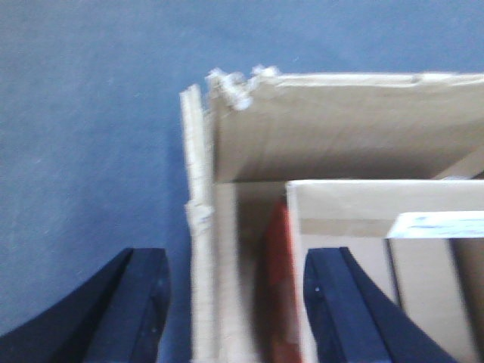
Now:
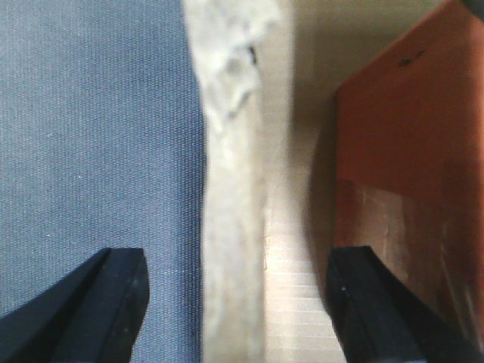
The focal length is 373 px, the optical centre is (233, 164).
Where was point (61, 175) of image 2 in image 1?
hidden
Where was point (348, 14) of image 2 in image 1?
[267, 193]
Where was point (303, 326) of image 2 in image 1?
out of view
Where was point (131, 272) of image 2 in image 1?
on the gripper
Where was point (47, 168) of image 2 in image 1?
hidden
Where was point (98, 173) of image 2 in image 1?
hidden
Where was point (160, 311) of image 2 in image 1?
out of view
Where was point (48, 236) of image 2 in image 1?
hidden
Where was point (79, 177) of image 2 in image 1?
hidden
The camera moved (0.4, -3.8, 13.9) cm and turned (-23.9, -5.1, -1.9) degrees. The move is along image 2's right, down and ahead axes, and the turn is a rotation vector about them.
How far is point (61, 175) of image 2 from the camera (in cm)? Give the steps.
Same point in image 1: hidden, so can't triangulate
Depth by eye ≈ 22.7 cm
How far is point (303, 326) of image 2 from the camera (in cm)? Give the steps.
Same point in image 1: out of view, so can't triangulate
Depth by eye ≈ 21.7 cm
